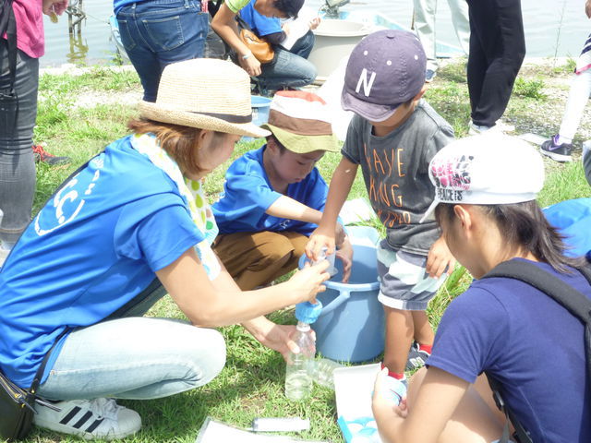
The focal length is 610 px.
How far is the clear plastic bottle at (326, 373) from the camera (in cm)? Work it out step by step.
Opposite edges: (317, 358), (341, 367)
Physical size ≈ 9.5 cm
Apparent size = sqrt((341 - 317)^2 + (367 - 358)^2) = 26 px
Depth = focal length * physical size / apparent size = 610 * 9.5 / 26 = 222.9 cm
